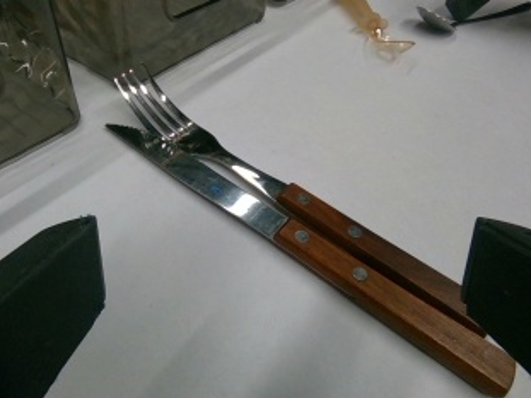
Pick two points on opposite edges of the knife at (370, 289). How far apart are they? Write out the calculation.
Physical span ≈ 19.7 cm
Edges: (126, 127), (511, 383)
Apparent span = √((511 − 126)² + (383 − 127)²) = 462 px
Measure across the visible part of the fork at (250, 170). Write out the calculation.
Physical span ≈ 21.3 cm
Edges: (116, 78), (484, 332)
Apparent span = √((484 − 116)² + (332 − 78)²) = 447 px
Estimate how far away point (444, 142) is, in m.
0.228
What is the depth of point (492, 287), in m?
0.079
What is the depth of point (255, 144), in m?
0.202
